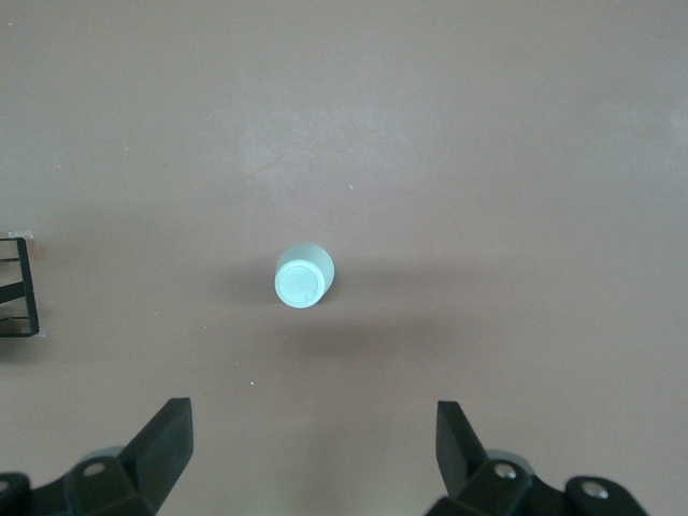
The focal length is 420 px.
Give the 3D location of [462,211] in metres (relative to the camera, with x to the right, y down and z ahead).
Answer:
(0.150, -0.063, 0.539)

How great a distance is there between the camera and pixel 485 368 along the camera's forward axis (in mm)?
573

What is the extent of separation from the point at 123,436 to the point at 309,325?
31.1cm

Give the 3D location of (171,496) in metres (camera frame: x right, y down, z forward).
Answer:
(-0.254, 0.343, 0.597)

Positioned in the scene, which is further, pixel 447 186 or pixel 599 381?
pixel 599 381

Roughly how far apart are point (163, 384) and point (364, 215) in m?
0.36

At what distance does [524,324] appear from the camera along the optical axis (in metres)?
0.56

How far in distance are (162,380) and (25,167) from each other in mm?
325

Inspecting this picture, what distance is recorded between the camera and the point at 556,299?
0.56 meters

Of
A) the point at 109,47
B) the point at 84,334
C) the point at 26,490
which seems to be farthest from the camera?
the point at 84,334

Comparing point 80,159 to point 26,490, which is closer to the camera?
point 26,490

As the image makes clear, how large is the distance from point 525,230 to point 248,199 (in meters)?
0.36

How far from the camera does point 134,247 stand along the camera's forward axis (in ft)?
1.77

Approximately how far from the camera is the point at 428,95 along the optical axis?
0.52 meters

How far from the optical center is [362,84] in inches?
20.17

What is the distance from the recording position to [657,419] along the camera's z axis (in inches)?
23.20

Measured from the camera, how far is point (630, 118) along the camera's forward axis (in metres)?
0.52

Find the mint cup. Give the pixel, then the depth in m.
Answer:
(303, 275), 0.465 m
